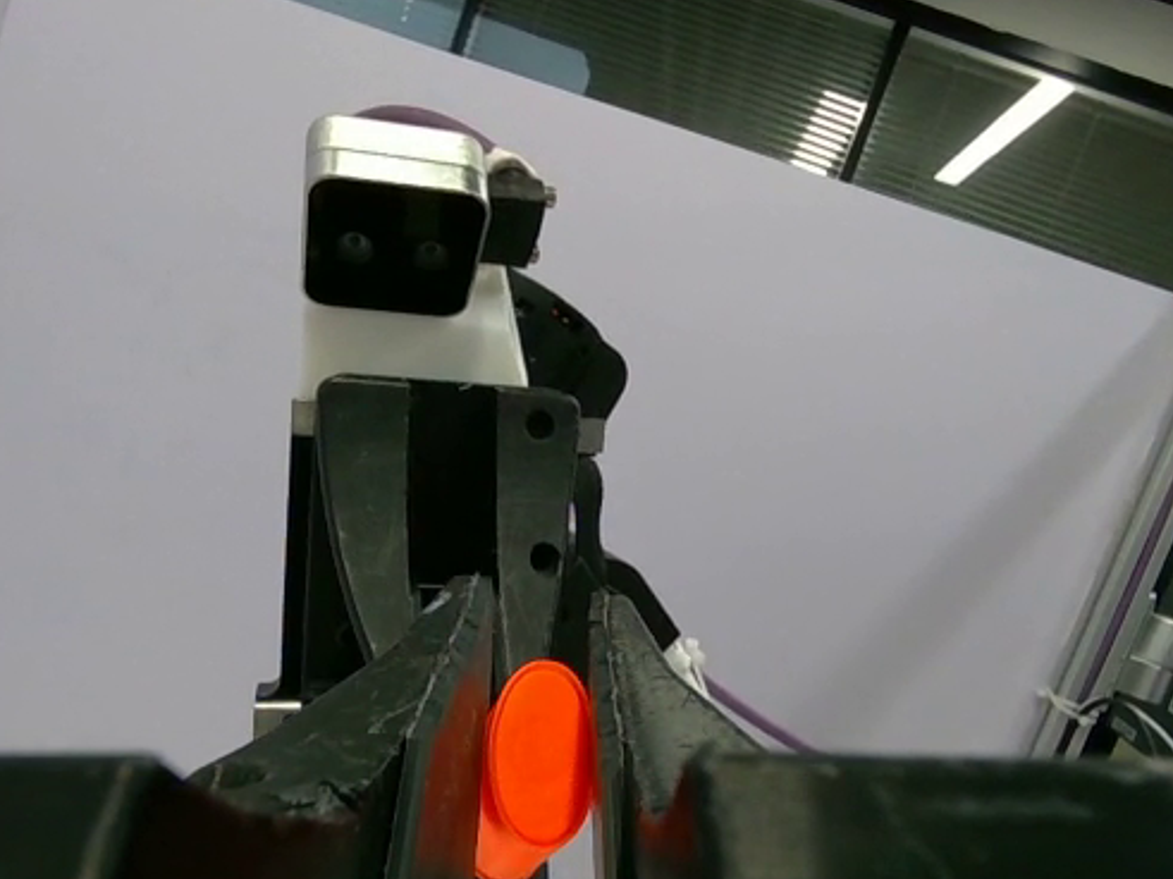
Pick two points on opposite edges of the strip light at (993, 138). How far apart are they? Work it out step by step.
True span ~ 47.6 cm
Opposite edges: (939, 183), (1063, 81)
Span in pixels = sqrt((1063 - 939)**2 + (183 - 81)**2) = 161 px
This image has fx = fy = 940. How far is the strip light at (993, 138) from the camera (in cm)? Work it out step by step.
Distance from the camera = focal length * true span / span in pixels = 940 * 47.6 / 161 = 277.9 cm
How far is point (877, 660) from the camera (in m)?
0.734
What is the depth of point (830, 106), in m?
2.939
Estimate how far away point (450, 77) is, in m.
0.733
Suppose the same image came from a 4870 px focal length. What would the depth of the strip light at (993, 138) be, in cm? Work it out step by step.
Distance from the camera = focal length * true span / span in pixels = 4870 * 47.6 / 161 = 1439.8 cm
